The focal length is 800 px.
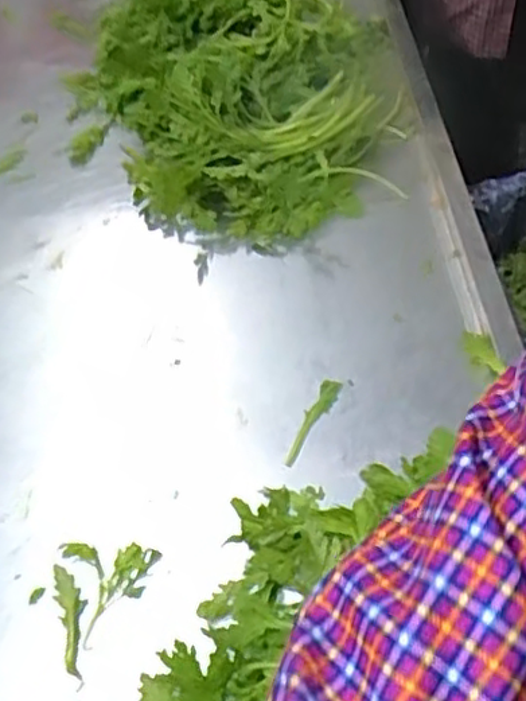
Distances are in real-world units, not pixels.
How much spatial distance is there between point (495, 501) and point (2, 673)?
344 mm

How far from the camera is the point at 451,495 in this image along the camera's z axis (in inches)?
11.31

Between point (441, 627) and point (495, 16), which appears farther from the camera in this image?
point (495, 16)

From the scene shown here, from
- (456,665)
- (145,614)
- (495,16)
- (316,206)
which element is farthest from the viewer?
(495,16)

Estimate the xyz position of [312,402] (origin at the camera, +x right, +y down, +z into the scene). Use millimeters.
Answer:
(35, 37, 555)

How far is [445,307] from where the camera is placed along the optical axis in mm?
584

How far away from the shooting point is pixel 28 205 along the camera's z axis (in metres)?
0.716

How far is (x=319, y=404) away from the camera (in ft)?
1.809

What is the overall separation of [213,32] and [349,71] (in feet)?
0.419

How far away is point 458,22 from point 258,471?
82.5 cm

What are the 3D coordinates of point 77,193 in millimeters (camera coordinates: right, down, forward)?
(-162, -138, 718)

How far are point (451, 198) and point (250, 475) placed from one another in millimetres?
278

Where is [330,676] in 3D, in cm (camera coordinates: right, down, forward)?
(2.4, 11.4, 27.9)

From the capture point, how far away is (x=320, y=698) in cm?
27.0

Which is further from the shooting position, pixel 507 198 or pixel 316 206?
pixel 507 198

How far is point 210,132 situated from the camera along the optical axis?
65.4cm

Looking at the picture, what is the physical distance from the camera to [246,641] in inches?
17.35

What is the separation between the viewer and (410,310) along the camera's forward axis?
591mm

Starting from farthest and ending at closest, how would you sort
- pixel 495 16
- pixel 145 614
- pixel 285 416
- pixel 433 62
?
1. pixel 433 62
2. pixel 495 16
3. pixel 285 416
4. pixel 145 614

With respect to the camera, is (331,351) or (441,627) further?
(331,351)

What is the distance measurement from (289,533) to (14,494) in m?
0.202

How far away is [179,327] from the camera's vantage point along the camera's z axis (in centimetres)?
61.3

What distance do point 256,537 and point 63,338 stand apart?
0.239m
